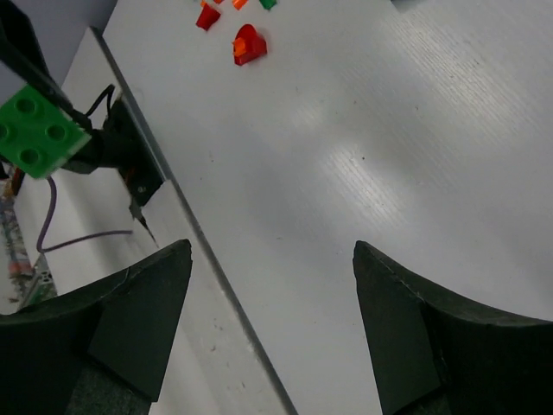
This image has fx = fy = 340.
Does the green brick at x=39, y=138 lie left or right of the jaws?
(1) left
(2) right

(1) left

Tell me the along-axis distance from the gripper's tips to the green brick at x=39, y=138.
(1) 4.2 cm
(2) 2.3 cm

(1) 4.2 cm

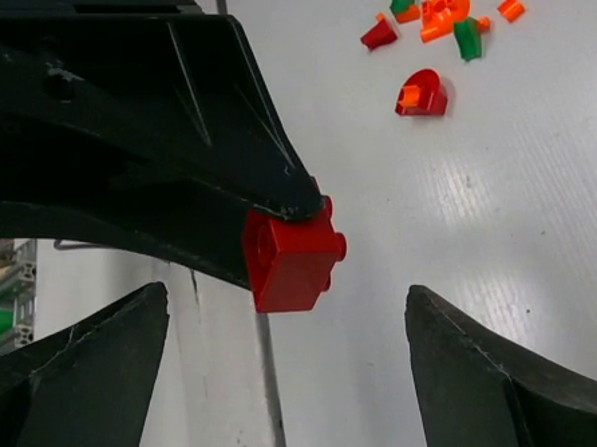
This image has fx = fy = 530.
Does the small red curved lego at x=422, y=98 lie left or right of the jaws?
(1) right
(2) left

(1) right

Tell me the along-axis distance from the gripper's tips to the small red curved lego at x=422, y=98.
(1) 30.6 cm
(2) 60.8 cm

(1) 30.6 cm

